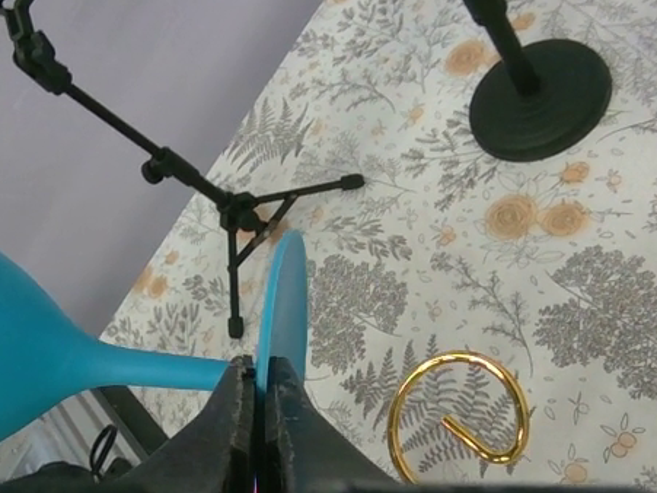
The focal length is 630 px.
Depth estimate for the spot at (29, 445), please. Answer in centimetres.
around 71.7 centimetres
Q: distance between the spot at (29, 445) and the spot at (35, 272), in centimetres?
around 21.3 centimetres
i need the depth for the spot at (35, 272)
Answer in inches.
around 27.9 inches
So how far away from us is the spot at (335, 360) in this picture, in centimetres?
around 53.9 centimetres
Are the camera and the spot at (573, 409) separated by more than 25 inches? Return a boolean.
false
